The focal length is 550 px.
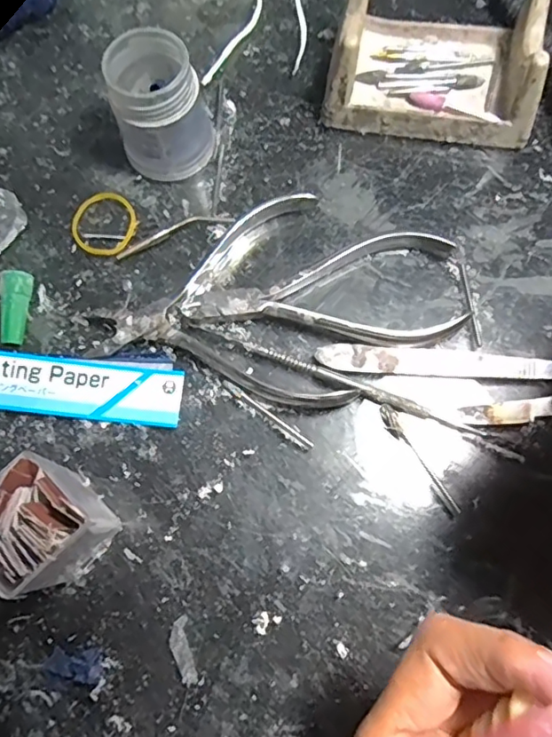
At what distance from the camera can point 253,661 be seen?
0.211m

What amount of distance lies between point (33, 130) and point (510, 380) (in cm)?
26.2

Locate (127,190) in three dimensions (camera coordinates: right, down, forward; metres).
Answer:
(-0.074, -0.088, 0.274)

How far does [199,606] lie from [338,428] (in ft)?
0.297

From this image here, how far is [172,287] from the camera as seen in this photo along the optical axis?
0.841 feet

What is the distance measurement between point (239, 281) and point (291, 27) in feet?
0.497

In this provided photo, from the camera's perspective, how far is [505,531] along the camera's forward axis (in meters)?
0.223

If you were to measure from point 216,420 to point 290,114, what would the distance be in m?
0.162

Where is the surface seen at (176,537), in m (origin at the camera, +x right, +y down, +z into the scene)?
(-0.041, 0.069, 0.225)

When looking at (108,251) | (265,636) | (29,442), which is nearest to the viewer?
(265,636)

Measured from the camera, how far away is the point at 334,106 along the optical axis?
0.878 ft

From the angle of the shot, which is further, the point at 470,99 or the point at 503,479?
the point at 470,99

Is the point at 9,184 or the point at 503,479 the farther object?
the point at 9,184

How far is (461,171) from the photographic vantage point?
10.71 inches

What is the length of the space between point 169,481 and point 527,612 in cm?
15.0

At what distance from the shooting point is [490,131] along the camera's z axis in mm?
266

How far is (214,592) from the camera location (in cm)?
21.9

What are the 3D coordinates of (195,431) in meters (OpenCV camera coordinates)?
(-0.034, 0.027, 0.237)

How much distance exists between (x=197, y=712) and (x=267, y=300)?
0.539 ft

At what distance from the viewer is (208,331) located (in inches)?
9.78

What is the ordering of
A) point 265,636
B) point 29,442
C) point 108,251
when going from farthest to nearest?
point 108,251 > point 29,442 > point 265,636

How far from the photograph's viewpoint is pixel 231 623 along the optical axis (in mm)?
216

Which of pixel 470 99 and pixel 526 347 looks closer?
pixel 526 347
